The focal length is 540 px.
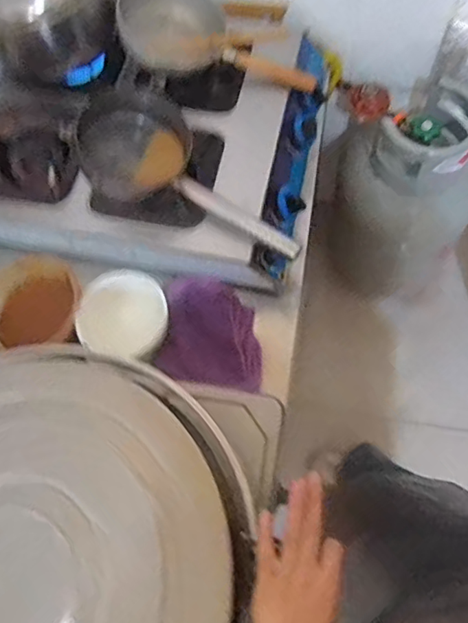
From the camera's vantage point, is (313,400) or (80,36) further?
(313,400)

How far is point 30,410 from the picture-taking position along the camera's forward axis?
583mm

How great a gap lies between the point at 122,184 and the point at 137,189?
0.074 ft

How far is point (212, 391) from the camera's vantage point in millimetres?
699

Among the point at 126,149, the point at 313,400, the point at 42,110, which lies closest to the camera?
the point at 126,149

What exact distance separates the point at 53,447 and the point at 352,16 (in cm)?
88.1

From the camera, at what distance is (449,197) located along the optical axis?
1.091 metres

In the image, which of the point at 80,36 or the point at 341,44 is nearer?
the point at 80,36

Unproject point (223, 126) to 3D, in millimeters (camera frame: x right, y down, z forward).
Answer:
(-18, -300, 845)

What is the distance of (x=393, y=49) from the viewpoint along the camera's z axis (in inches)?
38.79

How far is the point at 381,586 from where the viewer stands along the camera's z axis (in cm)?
68.2

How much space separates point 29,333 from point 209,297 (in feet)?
0.932

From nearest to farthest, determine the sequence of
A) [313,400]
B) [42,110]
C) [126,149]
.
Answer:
1. [126,149]
2. [42,110]
3. [313,400]

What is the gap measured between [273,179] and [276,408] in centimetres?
35.0

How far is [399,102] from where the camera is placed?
3.517ft

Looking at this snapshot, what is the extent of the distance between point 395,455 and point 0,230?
102.0 cm

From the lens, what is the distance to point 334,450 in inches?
51.84

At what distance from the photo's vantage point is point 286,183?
2.733ft

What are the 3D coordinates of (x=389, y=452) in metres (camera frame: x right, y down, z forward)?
(0.384, 0.343, 1.360)

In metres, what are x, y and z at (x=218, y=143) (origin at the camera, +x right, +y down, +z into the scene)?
(-0.024, -0.271, 0.844)

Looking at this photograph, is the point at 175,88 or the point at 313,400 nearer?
the point at 175,88

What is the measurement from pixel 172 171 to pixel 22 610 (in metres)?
0.545

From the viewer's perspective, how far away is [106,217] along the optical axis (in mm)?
839
